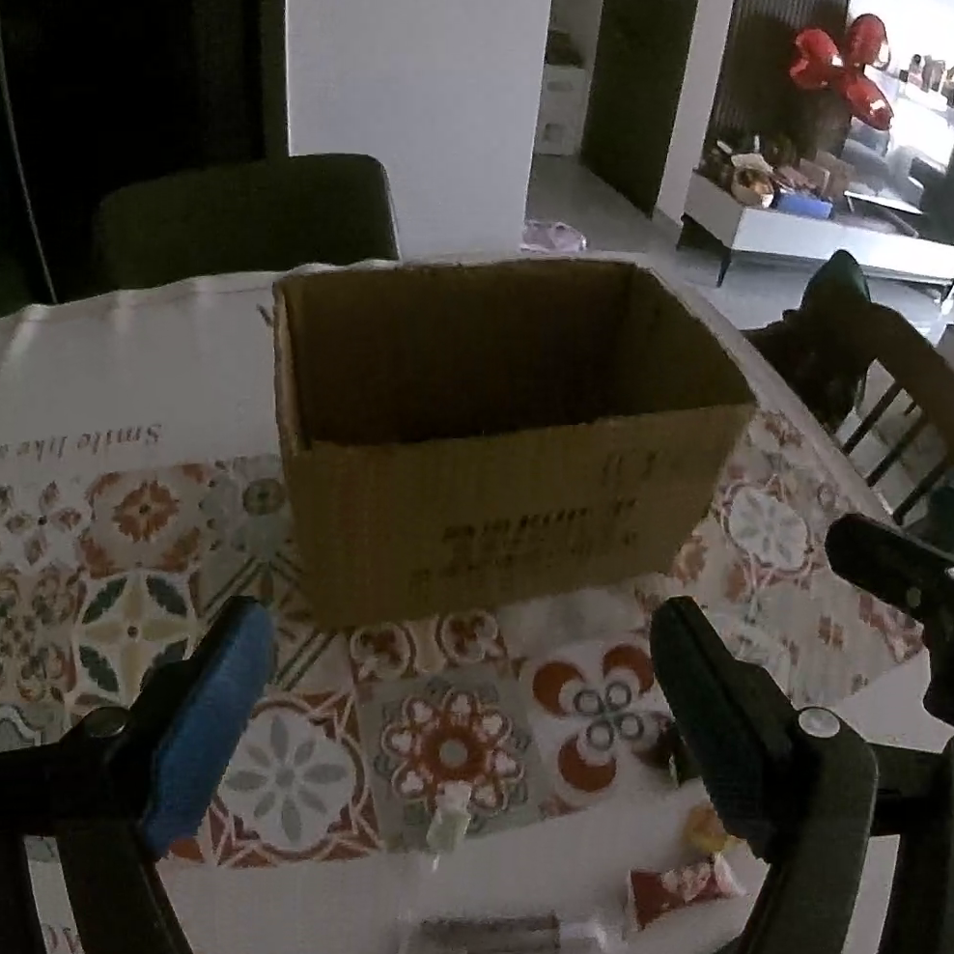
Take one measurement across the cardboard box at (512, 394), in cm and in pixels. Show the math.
Actual span ~ 19.9 cm
Edges: (492, 263), (543, 594)
Span in the image = sqrt((543 - 492)**2 + (594 - 263)**2) = 335 px
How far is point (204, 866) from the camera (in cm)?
22.2
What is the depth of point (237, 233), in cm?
61.6
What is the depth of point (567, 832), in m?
0.25
